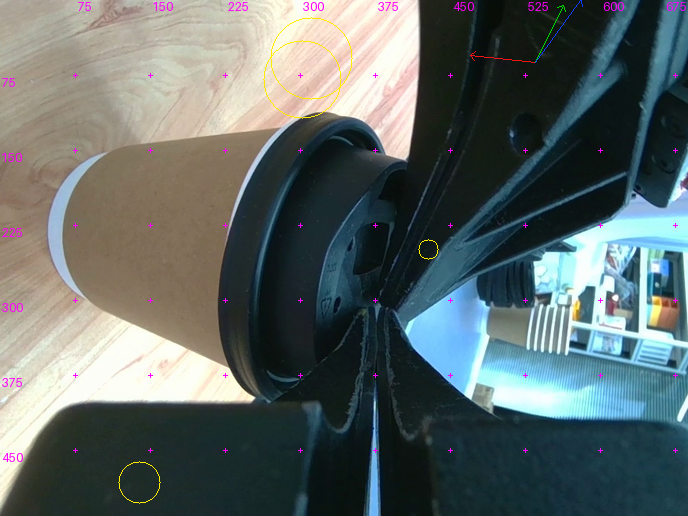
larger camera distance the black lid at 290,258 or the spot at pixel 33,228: The spot at pixel 33,228
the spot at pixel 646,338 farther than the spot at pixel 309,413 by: 374.0 cm
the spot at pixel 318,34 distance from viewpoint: 28.7 cm
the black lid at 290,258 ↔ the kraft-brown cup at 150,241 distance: 4.3 cm
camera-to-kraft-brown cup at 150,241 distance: 12.9 cm
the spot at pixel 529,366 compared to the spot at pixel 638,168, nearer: The spot at pixel 638,168
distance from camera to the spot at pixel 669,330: 379.9 cm
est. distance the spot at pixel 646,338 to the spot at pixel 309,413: 460.0 cm
